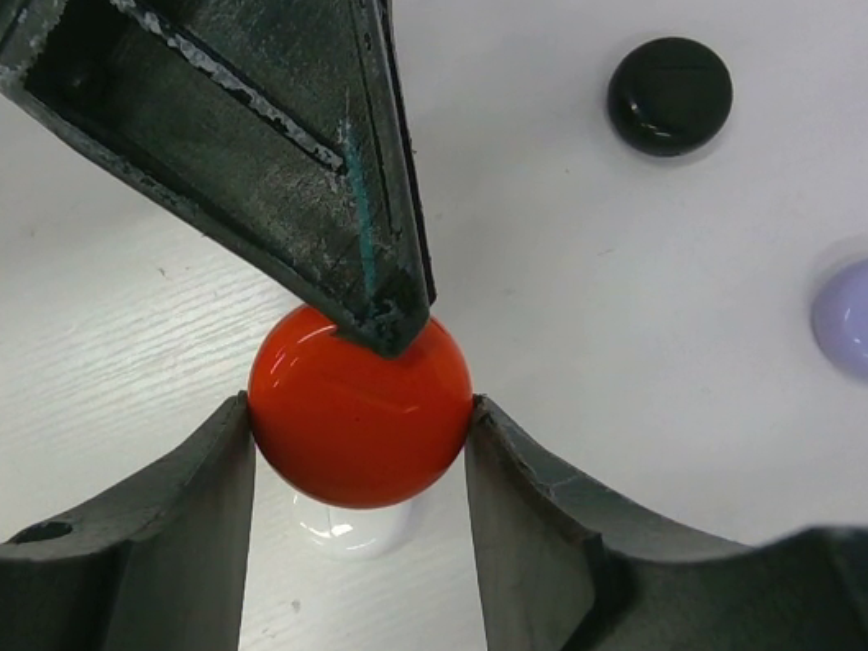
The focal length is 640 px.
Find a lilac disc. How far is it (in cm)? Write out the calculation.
Location: (855, 309)
Edge pixels: (854, 263), (854, 374)
Size in the image = 374 − 263 = 111 px
Actual size ≈ 4.3 cm
Depth = focal length × actual size ÷ size in the image = 640 × 4.3 ÷ 111 = 24.8 cm
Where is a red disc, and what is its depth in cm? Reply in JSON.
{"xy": [360, 428], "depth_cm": 13.2}
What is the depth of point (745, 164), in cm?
26.8
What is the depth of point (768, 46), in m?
0.274
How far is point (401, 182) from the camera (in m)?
0.113
